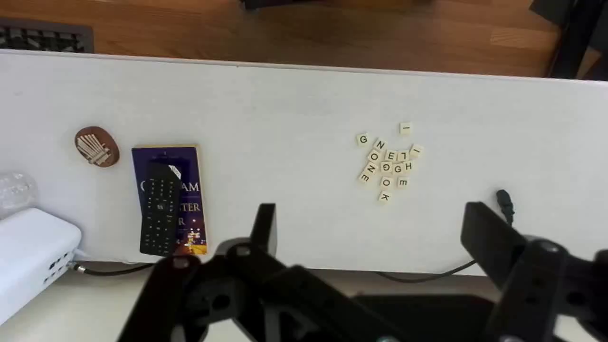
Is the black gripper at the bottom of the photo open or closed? It is open
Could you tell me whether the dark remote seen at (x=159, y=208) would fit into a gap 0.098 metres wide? Yes
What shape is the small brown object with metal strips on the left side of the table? It is a rounded oval.
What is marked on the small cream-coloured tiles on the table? Black capital letters
